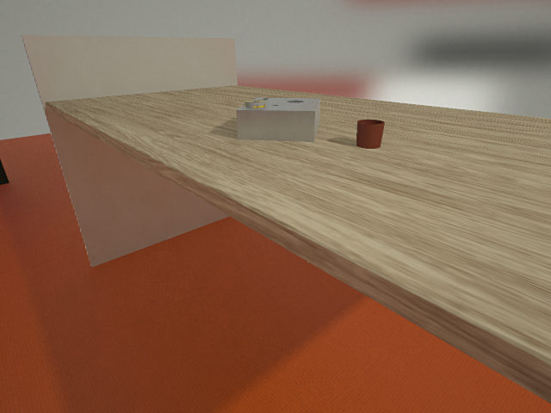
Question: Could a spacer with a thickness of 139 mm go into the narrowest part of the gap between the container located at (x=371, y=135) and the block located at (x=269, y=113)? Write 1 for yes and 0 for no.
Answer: 0

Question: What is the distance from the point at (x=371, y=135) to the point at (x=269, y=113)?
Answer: 197 mm

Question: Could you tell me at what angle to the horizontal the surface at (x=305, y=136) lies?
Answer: 90 degrees

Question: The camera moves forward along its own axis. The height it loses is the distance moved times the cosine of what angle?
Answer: 65 degrees

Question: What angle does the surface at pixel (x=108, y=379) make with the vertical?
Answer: 90 degrees

